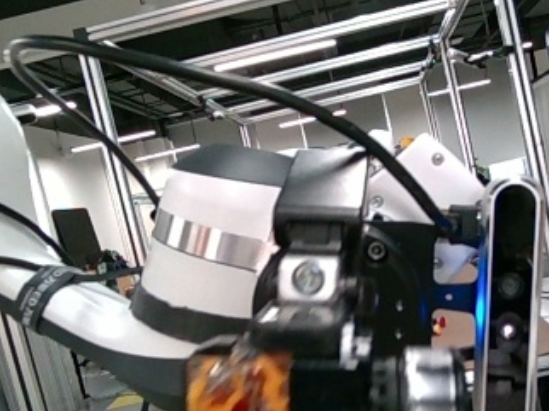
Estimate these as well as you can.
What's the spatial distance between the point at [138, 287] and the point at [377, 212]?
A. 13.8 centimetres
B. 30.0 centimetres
A
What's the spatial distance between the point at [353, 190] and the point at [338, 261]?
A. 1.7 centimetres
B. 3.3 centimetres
B
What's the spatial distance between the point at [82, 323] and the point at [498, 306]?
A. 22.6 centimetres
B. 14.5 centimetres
A
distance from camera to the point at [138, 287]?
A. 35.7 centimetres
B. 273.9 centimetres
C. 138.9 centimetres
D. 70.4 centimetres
A
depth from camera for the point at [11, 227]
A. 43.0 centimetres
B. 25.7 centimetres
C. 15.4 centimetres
A
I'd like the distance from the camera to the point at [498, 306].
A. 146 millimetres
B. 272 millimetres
B
